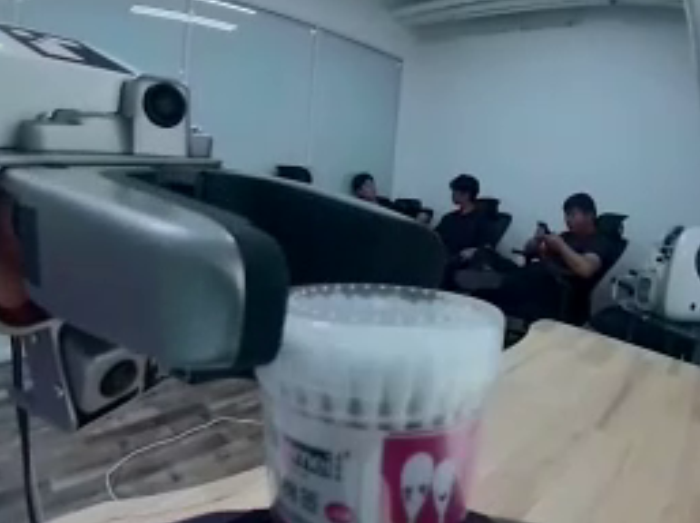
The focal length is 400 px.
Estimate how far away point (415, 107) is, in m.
4.001
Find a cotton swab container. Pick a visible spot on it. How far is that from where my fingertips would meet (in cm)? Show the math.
Where the fingertips would meet: at (347, 507), depth: about 10.7 cm
Cotton swab container: at (382, 377), depth: about 7.2 cm
Ahead = object depth - fingertip depth = 7.2 - 10.7 = -3.5 cm
Right of the fingertips: about 0.9 cm
Down from the fingertips: about -4.2 cm
Straight-line distance = sqrt(ahead^2 + right^2 + down^2) = sqrt((-3.5)^2 + 0.9^2 + (-4.2)^2) = 5.5 cm
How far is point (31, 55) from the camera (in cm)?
10.0
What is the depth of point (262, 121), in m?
2.970
